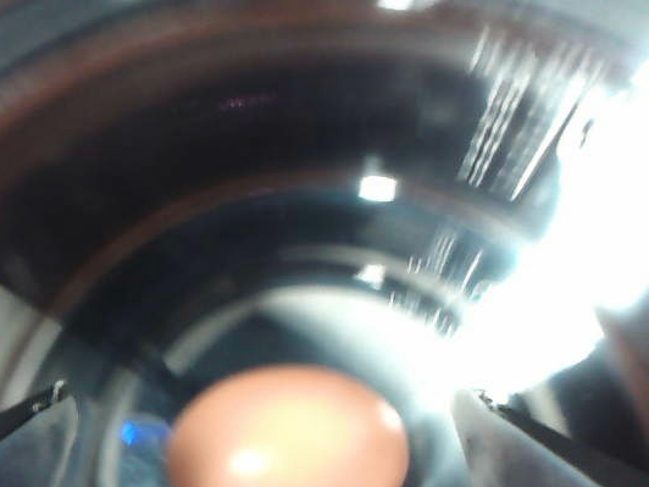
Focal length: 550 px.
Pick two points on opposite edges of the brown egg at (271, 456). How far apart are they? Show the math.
Real size ≈ 5.2 cm
Edge pixels: (167, 456), (408, 456)
Size in the image = 408 - 167 = 241 px
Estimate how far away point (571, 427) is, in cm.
15.7
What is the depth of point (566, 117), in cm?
13.4
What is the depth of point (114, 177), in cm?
15.8
